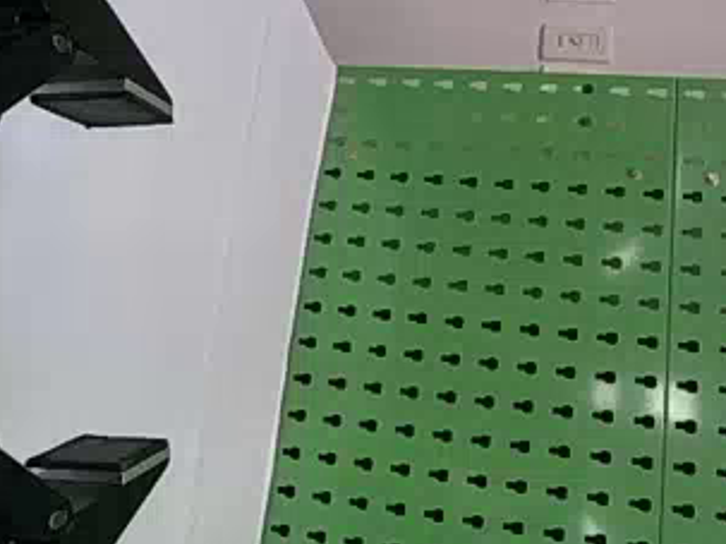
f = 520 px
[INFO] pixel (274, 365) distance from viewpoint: 69.8 cm
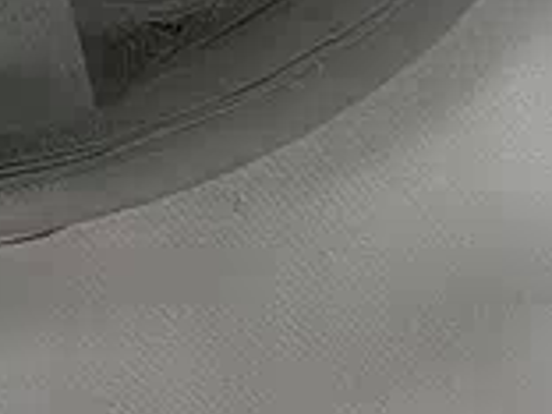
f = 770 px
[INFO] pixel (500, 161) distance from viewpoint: 16.7 cm
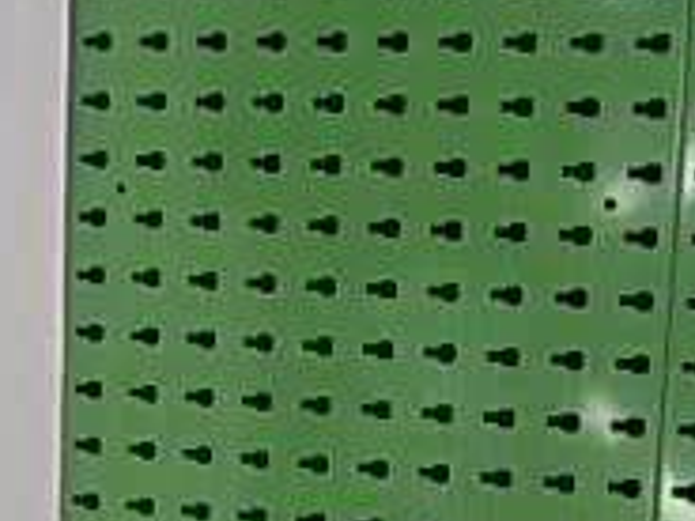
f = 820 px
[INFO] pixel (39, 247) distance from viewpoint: 64.7 cm
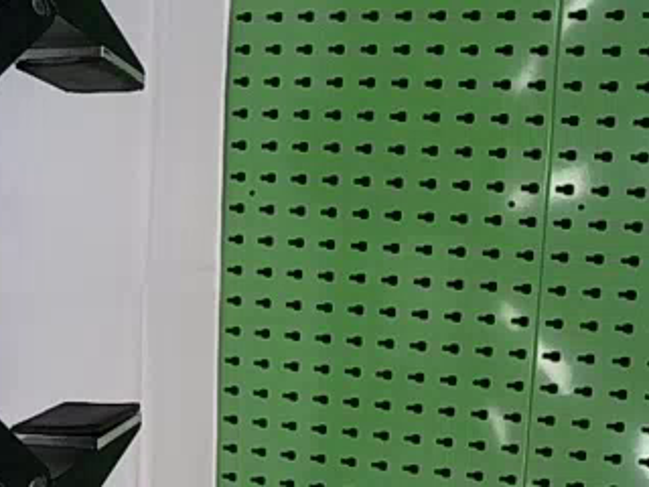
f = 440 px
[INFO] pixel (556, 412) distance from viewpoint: 63.2 cm
